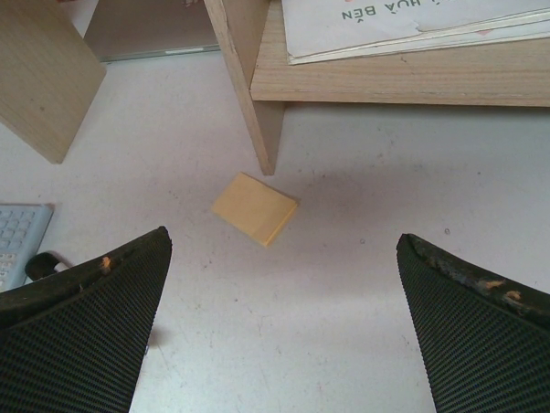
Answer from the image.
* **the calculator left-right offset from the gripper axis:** left by 0.271 m
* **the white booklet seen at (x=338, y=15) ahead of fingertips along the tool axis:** 0.199 m
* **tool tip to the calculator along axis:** 0.129 m
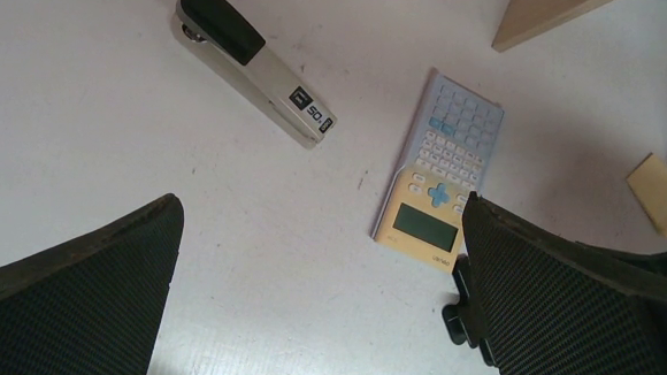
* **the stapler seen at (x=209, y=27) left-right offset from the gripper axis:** left by 0.078 m
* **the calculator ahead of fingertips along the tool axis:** 0.174 m
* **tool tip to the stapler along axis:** 0.180 m
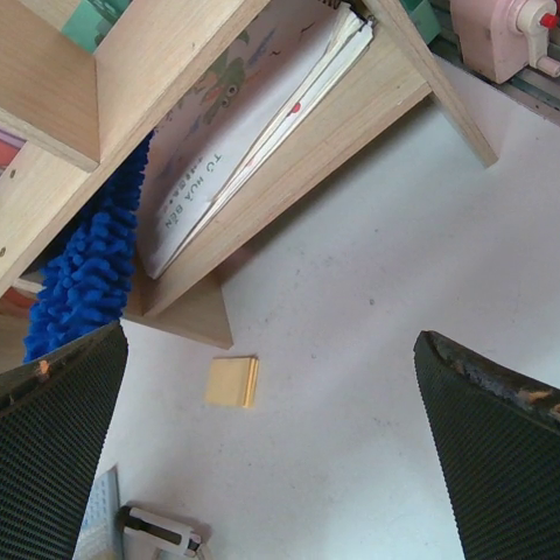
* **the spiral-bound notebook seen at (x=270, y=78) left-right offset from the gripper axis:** left by 0.006 m
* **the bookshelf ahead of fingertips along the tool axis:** 0.218 m
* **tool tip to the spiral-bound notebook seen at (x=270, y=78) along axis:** 0.294 m
